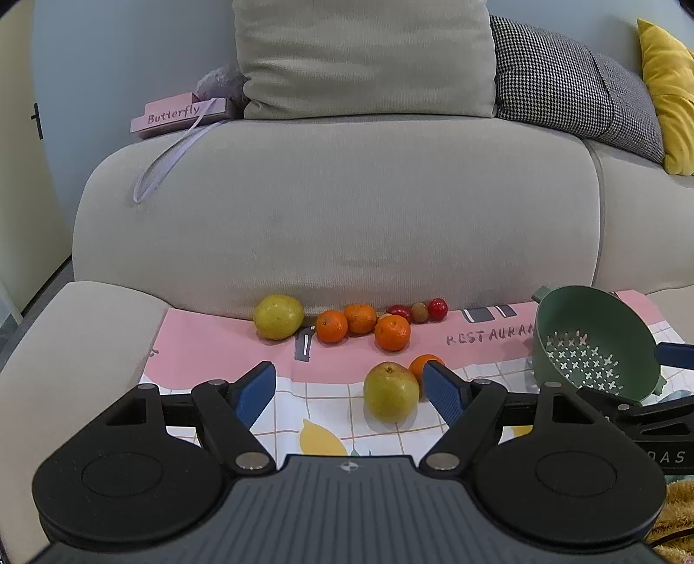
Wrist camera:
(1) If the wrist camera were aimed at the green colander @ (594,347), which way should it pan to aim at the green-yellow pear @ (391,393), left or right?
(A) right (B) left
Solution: B
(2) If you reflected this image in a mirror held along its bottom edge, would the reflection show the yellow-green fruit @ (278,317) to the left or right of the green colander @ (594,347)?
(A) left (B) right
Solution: A
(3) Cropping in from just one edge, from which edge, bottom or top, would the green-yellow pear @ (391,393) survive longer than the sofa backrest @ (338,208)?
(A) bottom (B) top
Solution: B
